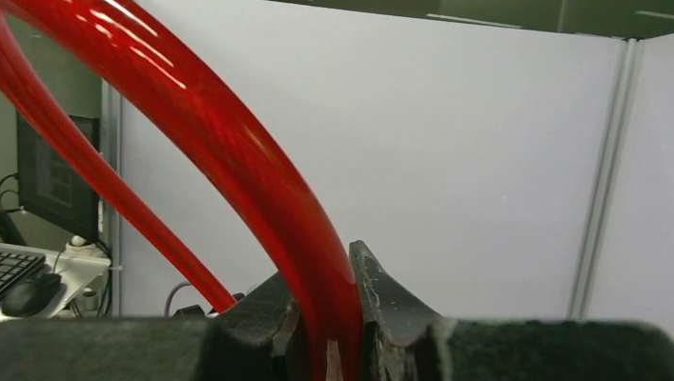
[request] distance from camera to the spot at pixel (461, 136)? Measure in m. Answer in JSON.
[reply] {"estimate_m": 0.869}
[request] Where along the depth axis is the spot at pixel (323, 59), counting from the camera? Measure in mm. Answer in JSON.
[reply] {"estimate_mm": 821}
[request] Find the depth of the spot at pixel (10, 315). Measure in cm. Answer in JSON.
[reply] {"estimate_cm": 65.3}
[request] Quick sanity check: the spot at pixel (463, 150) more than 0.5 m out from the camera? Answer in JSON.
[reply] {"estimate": true}
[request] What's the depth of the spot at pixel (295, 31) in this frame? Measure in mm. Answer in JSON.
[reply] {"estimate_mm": 808}
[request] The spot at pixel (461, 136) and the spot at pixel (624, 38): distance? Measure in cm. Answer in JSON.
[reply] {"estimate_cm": 39.1}
